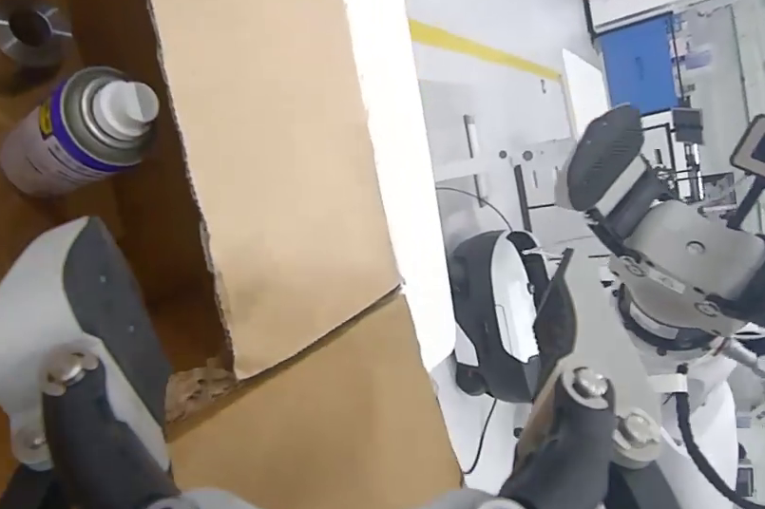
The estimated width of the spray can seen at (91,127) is 0.040 metres.
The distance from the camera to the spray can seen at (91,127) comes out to 0.183 metres.
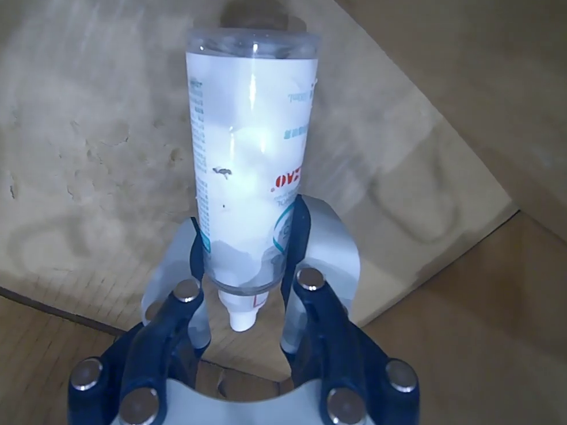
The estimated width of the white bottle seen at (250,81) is 0.036 metres.
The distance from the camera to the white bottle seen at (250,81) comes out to 0.073 metres.
